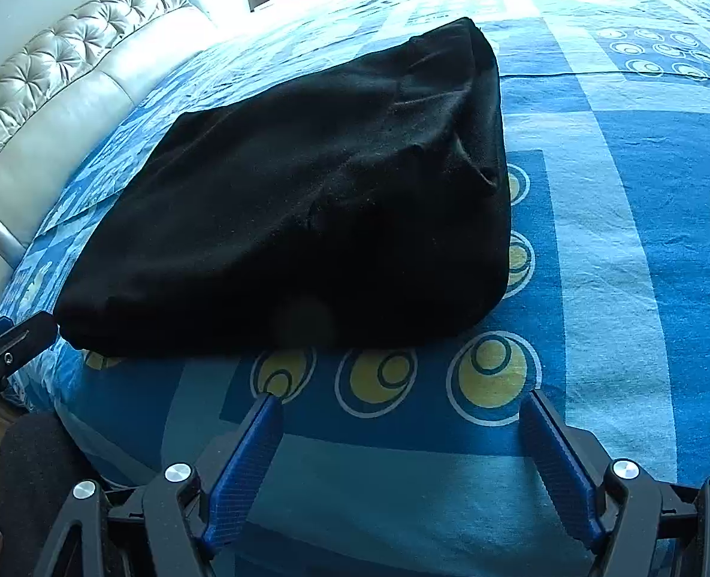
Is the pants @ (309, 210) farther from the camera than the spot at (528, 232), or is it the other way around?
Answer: Checking the pants @ (309, 210) against the spot at (528, 232), the farther from the camera turns out to be the spot at (528, 232).
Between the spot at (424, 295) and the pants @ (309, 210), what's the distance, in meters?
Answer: The real-world distance between the spot at (424, 295) and the pants @ (309, 210) is approximately 0.044m.
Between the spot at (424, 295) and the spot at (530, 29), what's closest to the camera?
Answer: Of the spot at (424, 295) and the spot at (530, 29), nearest the camera position is the spot at (424, 295).
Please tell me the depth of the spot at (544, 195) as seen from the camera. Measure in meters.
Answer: The distance between the lens and the spot at (544, 195) is 0.148m.
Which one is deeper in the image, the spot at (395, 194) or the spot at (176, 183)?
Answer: From the camera's viewpoint, the farther of the spot at (176, 183) and the spot at (395, 194) is the spot at (176, 183).
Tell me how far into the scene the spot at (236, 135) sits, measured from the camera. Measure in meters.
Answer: Seen from the camera, the spot at (236, 135) lies at a depth of 0.194m.
